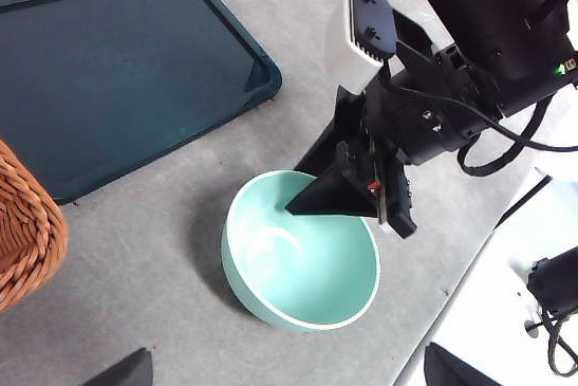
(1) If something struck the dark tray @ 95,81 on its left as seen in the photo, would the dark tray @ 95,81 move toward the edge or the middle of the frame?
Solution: the middle
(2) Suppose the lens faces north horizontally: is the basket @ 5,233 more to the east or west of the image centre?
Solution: west
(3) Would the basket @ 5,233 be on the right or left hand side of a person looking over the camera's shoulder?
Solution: left
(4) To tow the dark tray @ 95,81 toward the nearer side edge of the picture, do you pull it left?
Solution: yes
